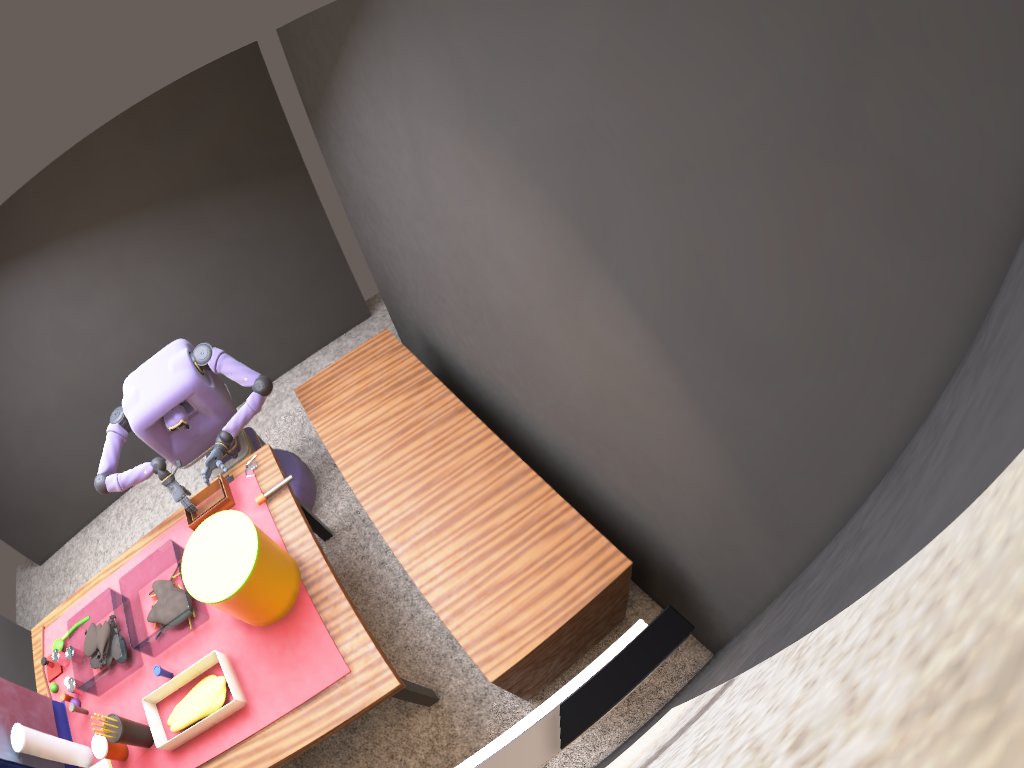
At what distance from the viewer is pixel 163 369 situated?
1.730 meters

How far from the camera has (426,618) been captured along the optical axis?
6.704ft

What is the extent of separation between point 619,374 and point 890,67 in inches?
34.41

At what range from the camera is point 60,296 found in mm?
1999

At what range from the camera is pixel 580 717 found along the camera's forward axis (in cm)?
29.9

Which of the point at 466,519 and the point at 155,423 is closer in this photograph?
the point at 466,519

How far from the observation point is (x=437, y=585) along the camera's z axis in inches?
56.14

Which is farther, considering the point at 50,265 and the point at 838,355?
the point at 50,265

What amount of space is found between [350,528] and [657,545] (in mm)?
1642

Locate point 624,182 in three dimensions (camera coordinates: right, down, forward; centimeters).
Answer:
(18.5, -33.1, 73.9)

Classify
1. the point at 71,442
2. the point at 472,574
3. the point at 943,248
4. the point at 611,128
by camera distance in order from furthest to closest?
the point at 71,442 → the point at 472,574 → the point at 611,128 → the point at 943,248

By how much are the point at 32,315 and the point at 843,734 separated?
3.526 meters

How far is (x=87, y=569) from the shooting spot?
2.435 m

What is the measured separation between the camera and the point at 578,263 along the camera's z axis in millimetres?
990

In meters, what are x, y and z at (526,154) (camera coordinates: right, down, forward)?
(0.029, -0.458, 0.897)

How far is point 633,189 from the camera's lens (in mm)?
733

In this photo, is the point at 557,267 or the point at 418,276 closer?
the point at 557,267

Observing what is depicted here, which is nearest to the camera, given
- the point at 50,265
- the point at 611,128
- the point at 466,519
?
the point at 611,128

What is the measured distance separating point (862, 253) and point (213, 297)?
10.865 feet

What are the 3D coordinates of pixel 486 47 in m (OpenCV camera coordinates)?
(-0.048, -0.637, 0.770)

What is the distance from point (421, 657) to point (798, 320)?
2025 millimetres

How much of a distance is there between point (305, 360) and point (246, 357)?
1.549 feet

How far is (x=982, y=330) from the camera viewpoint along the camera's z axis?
0.347m
